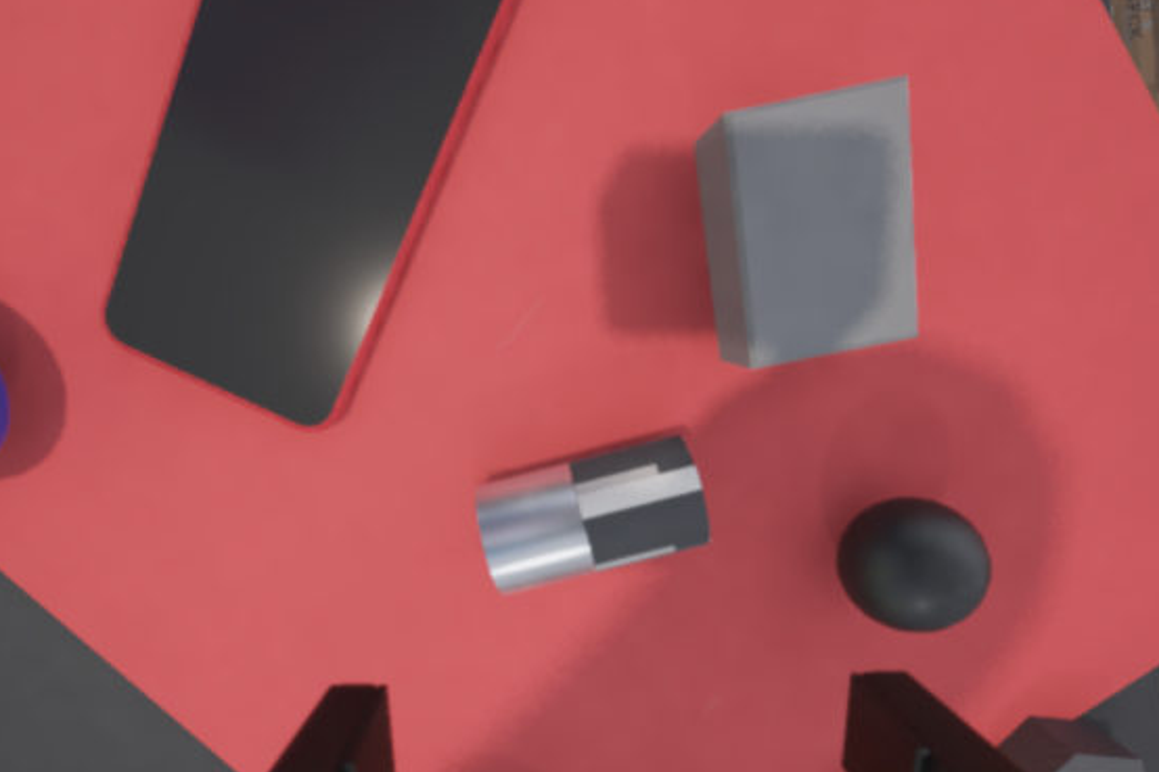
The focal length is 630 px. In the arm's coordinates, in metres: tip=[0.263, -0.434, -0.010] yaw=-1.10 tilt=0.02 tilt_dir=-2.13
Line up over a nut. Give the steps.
Nut: at (1078, 756)
Where the gripper would land: (582, 543)
Gap right in the image ≈ 0.162 m
Gap up in the image ≈ -0.083 m
Image right, in the arm's axes = (cos(yaw), sin(yaw)) = (cos(-1.10), sin(-1.10)) = (0.454, -0.891)
Image up, in the arm's axes = (-sin(yaw), cos(yaw)) = (0.891, 0.454)
Move = gap right × image right + gap up × image up = 0.162 × (0.454, -0.891) + (-0.083) × (0.891, 0.454) = (0.000, -0.182) m
Goal = tip + move = (0.263, -0.434) + (0.000, -0.182) = (0.263, -0.616) m
Length of the move = √(0.000² + (-0.182)²) = 0.182 m
Lined up to begin with (within 0.02 m)? 0.182 ≥ 0.02, so no
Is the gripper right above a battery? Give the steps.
Battery: at (593, 515)
Where the gripper would land: (582, 543)
Gap right in the image ≈ 0.004 m
Gap up in the image ≈ 0.007 m
Image right, in the arm's axes = (cos(yaw), sin(yaw)) = (cos(-1.10), sin(-1.10)) = (0.454, -0.891)
Image up, in the arm's axes = (-sin(yaw), cos(yaw)) = (0.891, 0.454)
Move = gap right × image right + gap up × image up = 0.004 × (0.454, -0.891) + 0.007 × (0.891, 0.454) = (0.008, 0.000) m
Goal = tip + move = (0.263, -0.434) + (0.008, 0.000) = (0.271, -0.434) m
Length of the move = √(0.008² + 0.000²) = 0.008 m
Lined up (within 0.02 m)? 0.008 < 0.02, so yes
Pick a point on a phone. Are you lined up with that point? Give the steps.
Phone: at (298, 176)
Where the gripper would land: (582, 543)
Gap right in the image ≈ -0.072 m
Gap up in the image ≈ 0.096 m
Image right, in the arm's axes = (cos(yaw), sin(yaw)) = (cos(-1.10), sin(-1.10)) = (0.454, -0.891)
Image up, in the arm's axes = (-sin(yaw), cos(yaw)) = (0.891, 0.454)
Move = gap right × image right + gap up × image up = -0.072 × (0.454, -0.891) + 0.096 × (0.891, 0.454) = (0.053, 0.108) m
Goal = tip + move = (0.263, -0.434) + (0.053, 0.108) = (0.316, -0.326) m
Length of the move = √(0.053² + 0.108²) = 0.120 m
Lined up (within 0.02 m)? 0.120 ≥ 0.02, so no
